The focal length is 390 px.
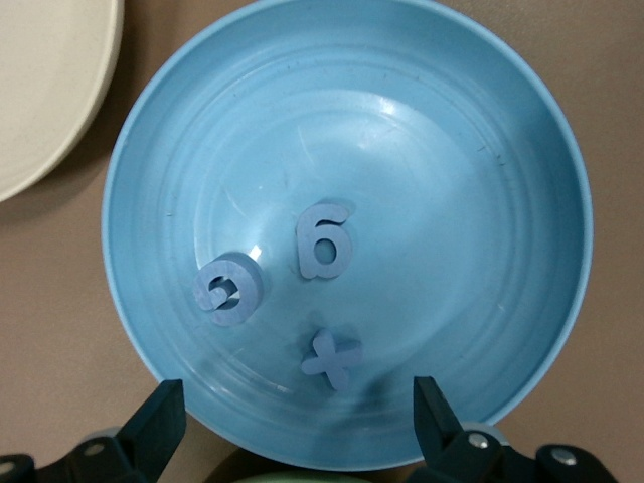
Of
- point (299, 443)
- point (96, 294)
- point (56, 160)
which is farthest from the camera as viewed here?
point (96, 294)

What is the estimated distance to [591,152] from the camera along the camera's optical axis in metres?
0.167

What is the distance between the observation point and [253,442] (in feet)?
0.584

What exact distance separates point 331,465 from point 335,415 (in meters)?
0.021

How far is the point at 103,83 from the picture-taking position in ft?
0.506

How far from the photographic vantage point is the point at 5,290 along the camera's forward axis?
206 mm

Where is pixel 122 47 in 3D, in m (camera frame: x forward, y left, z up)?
(0.178, 0.093, 0.090)

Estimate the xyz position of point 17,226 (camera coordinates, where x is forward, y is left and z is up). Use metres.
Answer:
(0.199, 0.158, 0.008)

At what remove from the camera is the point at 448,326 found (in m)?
0.177

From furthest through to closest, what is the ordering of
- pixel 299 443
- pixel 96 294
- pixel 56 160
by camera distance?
pixel 96 294 > pixel 299 443 > pixel 56 160

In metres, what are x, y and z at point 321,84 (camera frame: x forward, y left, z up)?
(0.166, 0.001, 0.068)

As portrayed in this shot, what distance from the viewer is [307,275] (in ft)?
0.580

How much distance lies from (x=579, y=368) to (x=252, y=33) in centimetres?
20.9

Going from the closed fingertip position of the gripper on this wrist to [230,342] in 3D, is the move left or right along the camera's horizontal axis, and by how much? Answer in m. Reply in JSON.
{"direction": "left", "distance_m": 0.034}

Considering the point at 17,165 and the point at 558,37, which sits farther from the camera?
the point at 17,165

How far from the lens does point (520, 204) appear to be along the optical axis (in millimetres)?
161

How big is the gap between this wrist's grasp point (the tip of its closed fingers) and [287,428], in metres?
0.035

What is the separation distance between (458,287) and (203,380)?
0.126m

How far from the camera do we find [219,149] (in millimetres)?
175

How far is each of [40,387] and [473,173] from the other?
0.827 feet

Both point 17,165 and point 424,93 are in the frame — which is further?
point 17,165

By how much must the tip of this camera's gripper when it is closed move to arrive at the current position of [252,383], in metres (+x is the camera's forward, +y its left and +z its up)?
(0.025, 0.024, -0.009)

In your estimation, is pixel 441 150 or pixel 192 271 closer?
pixel 441 150

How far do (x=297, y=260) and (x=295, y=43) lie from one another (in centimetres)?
9.2

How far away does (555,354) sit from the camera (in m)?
0.153

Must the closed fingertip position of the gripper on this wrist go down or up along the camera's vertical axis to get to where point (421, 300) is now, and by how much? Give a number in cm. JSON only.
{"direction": "up", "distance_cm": 3.4}
